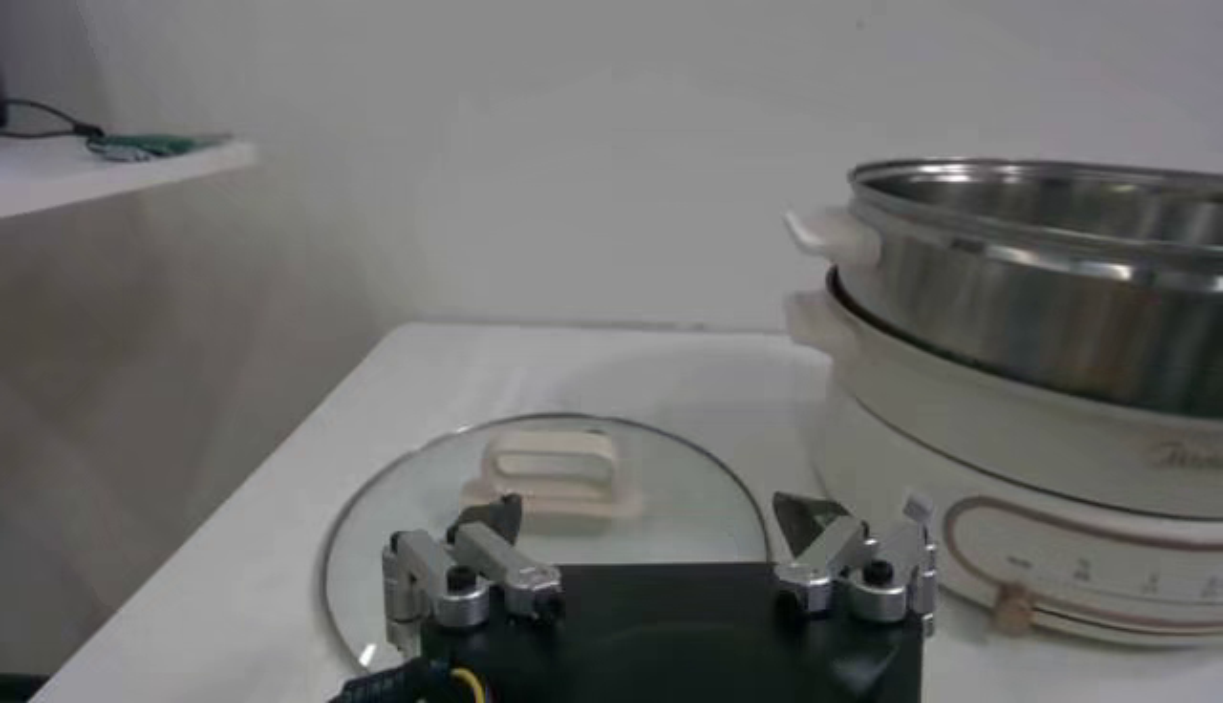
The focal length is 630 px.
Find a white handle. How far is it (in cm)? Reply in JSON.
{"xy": [830, 235], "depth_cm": 36.6}
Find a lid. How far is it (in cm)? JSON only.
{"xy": [656, 503], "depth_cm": 44.5}
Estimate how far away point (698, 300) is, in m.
0.731
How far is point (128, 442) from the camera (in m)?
0.857
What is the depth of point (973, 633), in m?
0.348
